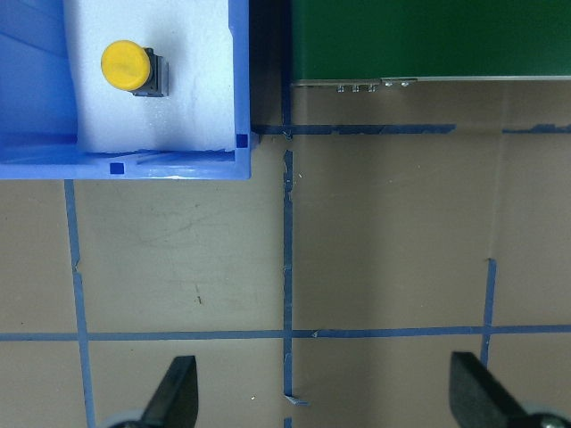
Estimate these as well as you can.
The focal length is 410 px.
The photo places pixel (300, 120) at a depth of 0.45m.
The distance separating pixel (417, 206) and pixel (300, 120) is roughly 0.16m.
Between pixel (172, 170) and pixel (112, 340), the nearer to the camera turns out to be pixel (172, 170).
In terms of distance to the camera, between pixel (417, 206) and pixel (48, 174) the larger belongs to pixel (417, 206).
